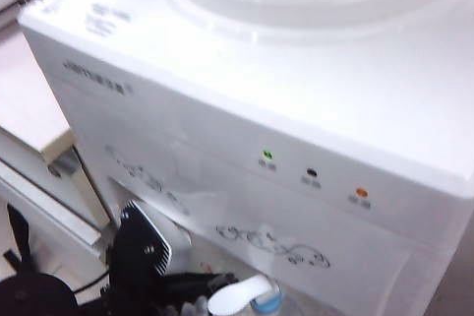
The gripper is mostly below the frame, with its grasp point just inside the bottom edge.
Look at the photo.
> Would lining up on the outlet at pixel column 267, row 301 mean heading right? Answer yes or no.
Yes.
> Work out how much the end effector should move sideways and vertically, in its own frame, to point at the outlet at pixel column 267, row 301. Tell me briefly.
You'd move 43 millimetres to the right and 195 millimetres down.
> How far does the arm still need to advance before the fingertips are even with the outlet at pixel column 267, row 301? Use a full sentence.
For the fingertips to be even with the outlet at pixel column 267, row 301, the arm must advance 155 millimetres.
